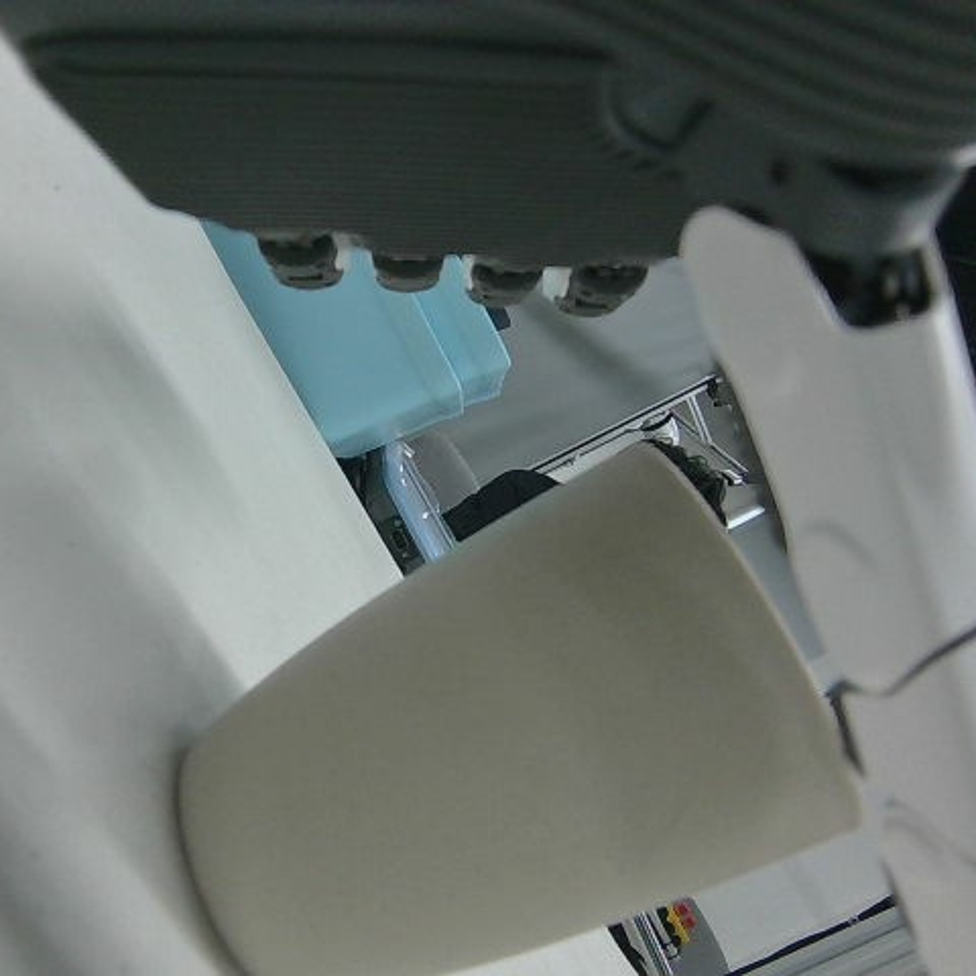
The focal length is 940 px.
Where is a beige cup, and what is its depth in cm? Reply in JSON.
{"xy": [529, 755], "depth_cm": 12.8}
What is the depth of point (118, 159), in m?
0.085
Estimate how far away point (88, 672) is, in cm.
15.4
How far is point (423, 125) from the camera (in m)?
0.078
